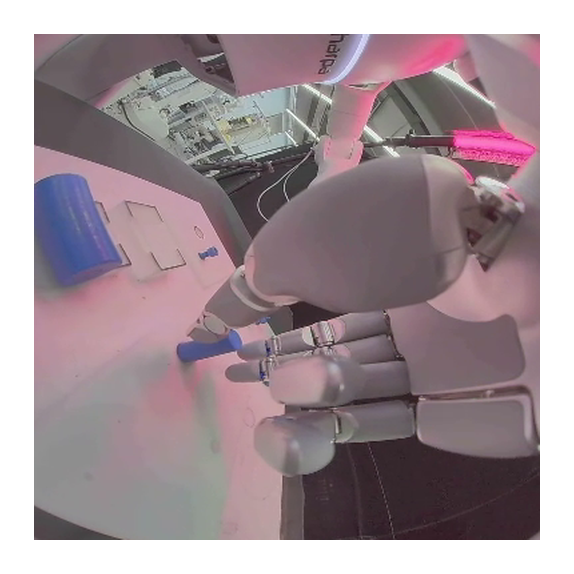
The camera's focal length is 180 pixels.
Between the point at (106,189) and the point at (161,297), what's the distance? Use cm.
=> 11.4 cm
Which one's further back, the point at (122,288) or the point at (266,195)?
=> the point at (266,195)
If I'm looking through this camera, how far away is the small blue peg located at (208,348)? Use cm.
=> 12.6 cm
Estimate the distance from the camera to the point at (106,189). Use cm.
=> 12.3 cm
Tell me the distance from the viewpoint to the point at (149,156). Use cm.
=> 22.4 cm
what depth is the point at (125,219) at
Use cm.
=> 11.9 cm
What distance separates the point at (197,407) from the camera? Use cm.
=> 12.5 cm
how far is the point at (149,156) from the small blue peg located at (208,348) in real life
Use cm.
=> 31.6 cm
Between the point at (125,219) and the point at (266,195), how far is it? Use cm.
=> 71.6 cm
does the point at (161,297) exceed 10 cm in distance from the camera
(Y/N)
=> Y
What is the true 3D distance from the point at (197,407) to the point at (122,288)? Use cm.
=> 11.0 cm
